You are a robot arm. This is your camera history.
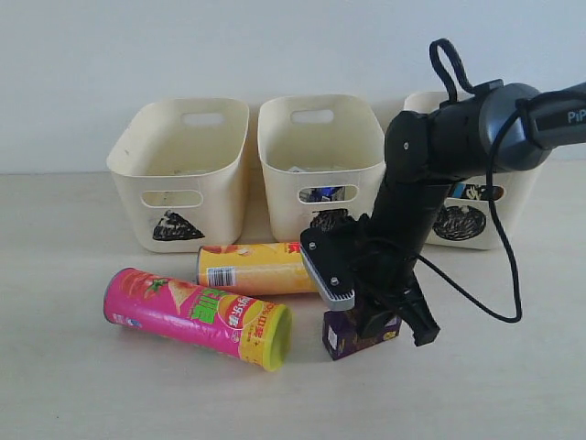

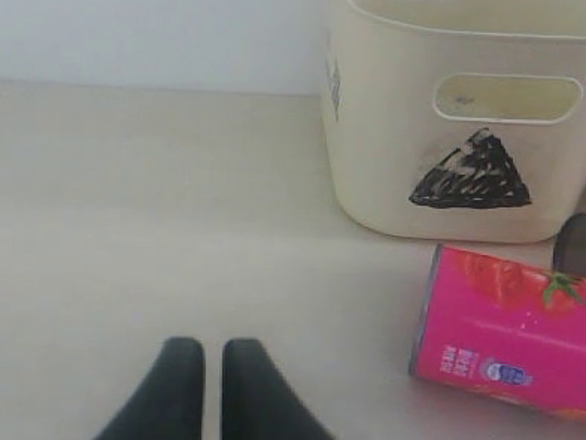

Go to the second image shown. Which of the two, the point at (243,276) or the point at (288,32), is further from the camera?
Between the point at (243,276) and the point at (288,32), the object deeper in the scene is the point at (288,32).

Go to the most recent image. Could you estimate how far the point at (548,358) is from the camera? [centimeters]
The point at (548,358) has a depth from the camera of 33.7 cm.

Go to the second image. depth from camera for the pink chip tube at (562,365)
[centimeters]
Seen from the camera, the pink chip tube at (562,365) lies at a depth of 33.7 cm.

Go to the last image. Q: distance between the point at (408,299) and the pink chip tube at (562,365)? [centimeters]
The distance from the point at (408,299) to the pink chip tube at (562,365) is 11.7 cm.

